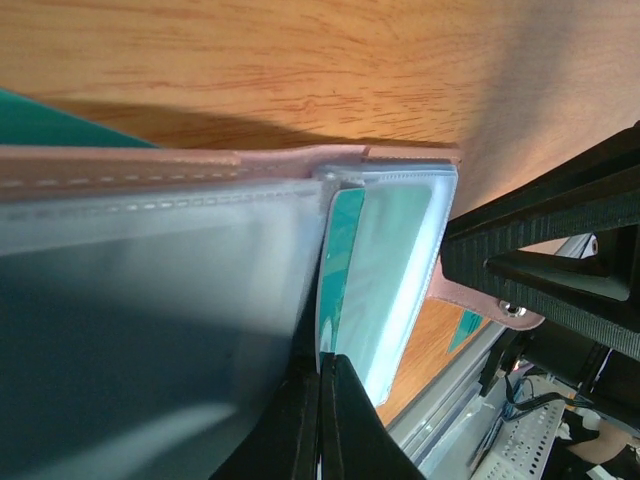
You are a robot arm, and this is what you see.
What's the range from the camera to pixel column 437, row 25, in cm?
9.7 centimeters

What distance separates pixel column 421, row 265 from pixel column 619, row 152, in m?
0.075 meters

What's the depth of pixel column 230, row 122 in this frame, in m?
0.066 meters

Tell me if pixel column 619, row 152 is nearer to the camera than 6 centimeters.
no

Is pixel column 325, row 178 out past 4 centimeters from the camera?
yes

